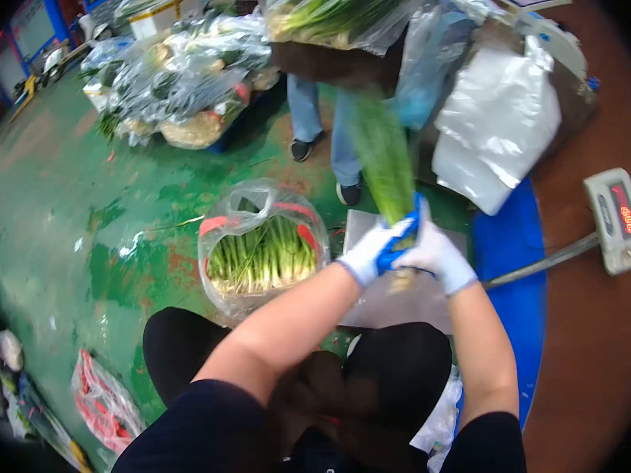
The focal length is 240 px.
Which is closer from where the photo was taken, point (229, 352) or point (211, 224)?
point (229, 352)

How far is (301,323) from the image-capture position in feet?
0.967

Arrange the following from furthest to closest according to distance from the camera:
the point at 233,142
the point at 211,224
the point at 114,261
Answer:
the point at 233,142
the point at 114,261
the point at 211,224

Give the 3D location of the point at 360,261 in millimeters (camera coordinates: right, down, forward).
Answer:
(69, 37, 367)

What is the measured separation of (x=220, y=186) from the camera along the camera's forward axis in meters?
1.038

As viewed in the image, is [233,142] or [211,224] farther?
[233,142]

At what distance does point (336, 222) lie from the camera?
1.052 metres

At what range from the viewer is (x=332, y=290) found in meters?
0.329

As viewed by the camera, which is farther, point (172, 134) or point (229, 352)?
point (172, 134)

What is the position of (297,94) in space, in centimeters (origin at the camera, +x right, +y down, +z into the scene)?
(-6.9, -56.5, 85.1)

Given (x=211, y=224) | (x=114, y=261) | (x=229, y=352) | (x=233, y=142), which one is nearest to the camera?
(x=229, y=352)

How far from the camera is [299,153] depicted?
3.649 ft

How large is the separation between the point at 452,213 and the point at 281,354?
122.2 cm

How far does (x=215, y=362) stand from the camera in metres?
0.239

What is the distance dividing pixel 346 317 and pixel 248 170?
30.35 inches

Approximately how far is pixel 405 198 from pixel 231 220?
45.3cm

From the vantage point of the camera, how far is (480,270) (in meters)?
1.084

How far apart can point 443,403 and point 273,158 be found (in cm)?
111.0

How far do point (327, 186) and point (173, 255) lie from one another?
754mm

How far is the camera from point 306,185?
109.7 cm

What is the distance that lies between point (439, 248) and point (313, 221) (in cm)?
48.7

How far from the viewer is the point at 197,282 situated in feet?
2.910

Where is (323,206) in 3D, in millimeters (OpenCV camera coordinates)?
(34, -134, 1079)
